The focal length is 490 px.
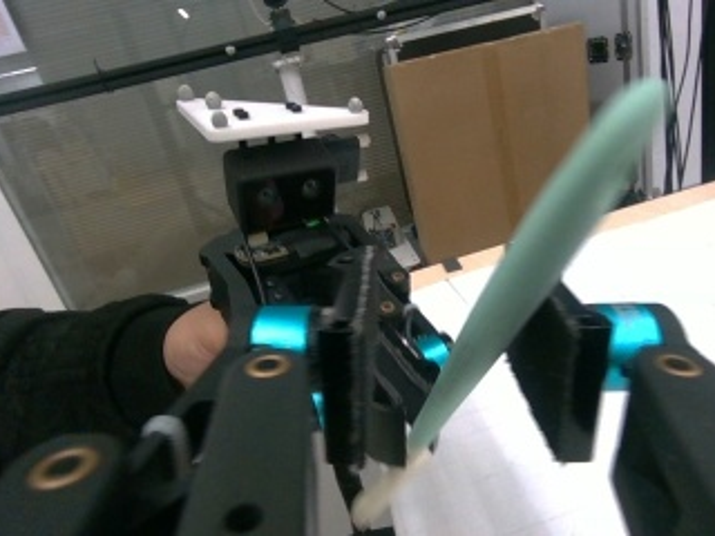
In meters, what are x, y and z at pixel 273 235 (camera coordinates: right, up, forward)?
(-0.035, 0.014, 0.208)

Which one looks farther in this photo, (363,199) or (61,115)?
(363,199)

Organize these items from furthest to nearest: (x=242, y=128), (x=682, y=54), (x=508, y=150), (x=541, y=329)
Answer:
(x=508, y=150), (x=682, y=54), (x=242, y=128), (x=541, y=329)

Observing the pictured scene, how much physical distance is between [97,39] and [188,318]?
2.086 metres

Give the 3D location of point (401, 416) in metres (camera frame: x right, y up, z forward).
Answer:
(0.013, -0.043, 0.139)

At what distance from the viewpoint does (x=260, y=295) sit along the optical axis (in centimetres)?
19.3

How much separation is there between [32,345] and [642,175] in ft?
7.193

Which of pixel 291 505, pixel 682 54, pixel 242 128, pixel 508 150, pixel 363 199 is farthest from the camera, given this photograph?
pixel 363 199

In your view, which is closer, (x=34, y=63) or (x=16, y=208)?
(x=34, y=63)

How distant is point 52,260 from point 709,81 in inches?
101.19

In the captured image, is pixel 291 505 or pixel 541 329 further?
pixel 541 329

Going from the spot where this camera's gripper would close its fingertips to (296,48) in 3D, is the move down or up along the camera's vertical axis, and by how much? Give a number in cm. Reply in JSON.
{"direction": "up", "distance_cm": 48.8}

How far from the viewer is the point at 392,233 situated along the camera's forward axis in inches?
88.52

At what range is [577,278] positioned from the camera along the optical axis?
18.77 inches

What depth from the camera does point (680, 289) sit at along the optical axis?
0.408 m

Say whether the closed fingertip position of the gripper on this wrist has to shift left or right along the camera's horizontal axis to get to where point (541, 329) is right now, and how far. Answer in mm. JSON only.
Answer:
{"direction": "right", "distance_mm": 17}

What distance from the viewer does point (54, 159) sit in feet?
7.026

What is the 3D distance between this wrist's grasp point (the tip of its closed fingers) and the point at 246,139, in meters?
0.105

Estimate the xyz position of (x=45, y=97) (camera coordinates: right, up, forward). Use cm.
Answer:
(-65.5, 36.1, 106.4)

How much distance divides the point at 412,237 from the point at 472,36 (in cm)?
89.8

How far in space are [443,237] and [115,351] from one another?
5.626ft

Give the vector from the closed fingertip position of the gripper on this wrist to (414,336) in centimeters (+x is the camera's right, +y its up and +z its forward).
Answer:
(0.4, -1.8, 6.1)

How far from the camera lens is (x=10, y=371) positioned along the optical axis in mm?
311

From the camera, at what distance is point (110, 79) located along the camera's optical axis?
41.63 inches

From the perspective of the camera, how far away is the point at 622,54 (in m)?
1.832

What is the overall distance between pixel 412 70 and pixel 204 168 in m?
1.038

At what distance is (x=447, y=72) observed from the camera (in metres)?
1.708
